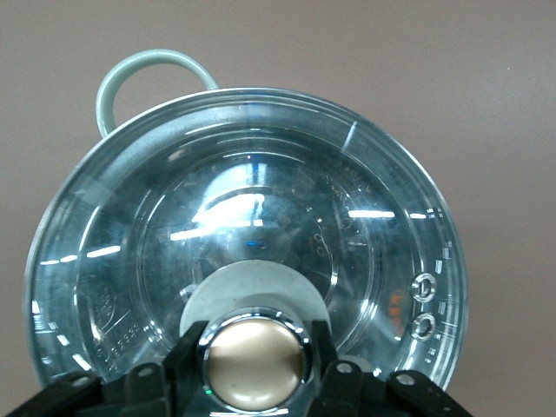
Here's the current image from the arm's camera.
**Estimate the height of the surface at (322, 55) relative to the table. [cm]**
Its height is 0cm.

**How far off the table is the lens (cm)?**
It's 31cm up.

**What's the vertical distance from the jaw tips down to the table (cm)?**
The drop is 16cm.

